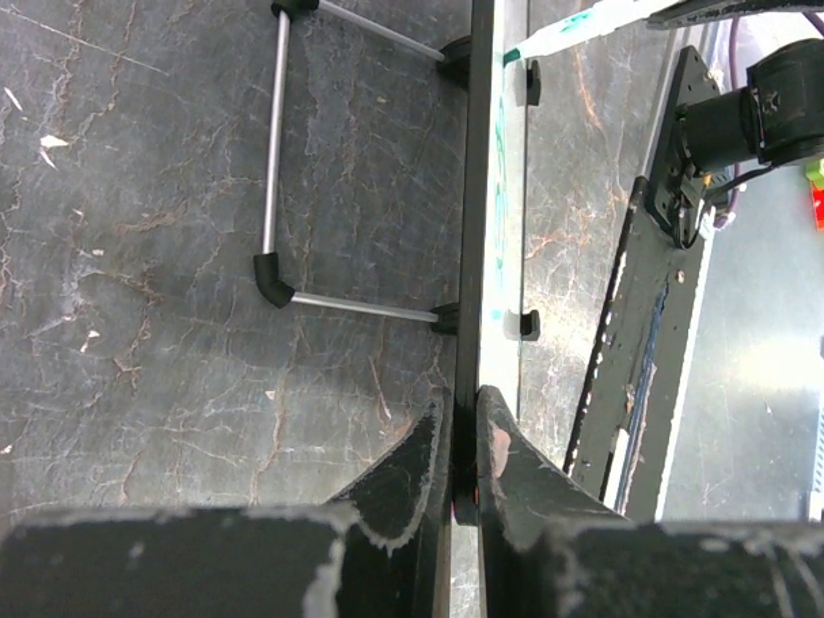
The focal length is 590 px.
In the pointing direction, the distance still to close between the jaws and the marker is 0.111 m.
With respect to the gripper tips, the lateral displacement of the marker is 0.037 m right.
